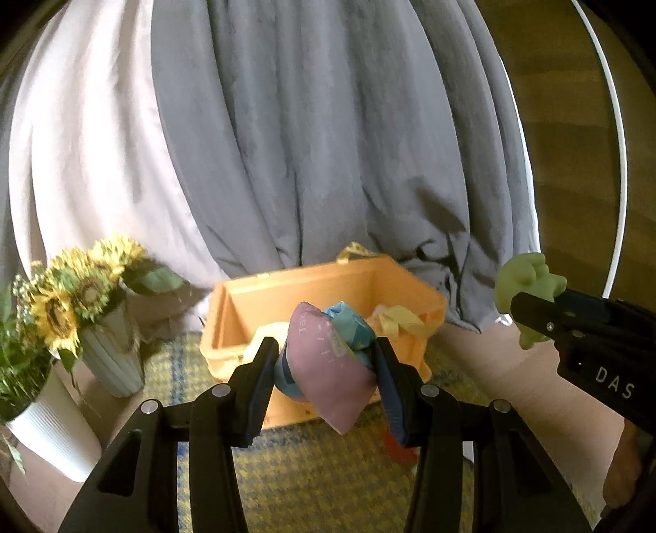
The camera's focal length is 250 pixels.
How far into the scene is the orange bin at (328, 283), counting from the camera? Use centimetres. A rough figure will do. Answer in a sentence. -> The distance from the camera to the orange bin at (328, 283) is 42 cm.
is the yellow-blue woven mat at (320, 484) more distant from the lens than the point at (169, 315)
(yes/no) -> No.
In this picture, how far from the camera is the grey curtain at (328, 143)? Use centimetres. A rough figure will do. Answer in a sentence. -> The grey curtain at (328, 143) lies at roughly 36 cm from the camera.
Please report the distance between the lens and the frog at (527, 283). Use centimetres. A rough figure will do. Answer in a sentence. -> In camera coordinates, the frog at (527, 283) has a depth of 12 cm.
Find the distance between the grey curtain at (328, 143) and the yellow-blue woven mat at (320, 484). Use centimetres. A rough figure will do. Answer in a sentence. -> The distance from the grey curtain at (328, 143) to the yellow-blue woven mat at (320, 484) is 47 cm.
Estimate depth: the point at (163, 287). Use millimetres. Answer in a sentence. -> In camera coordinates, the point at (163, 287) has a depth of 377 mm.
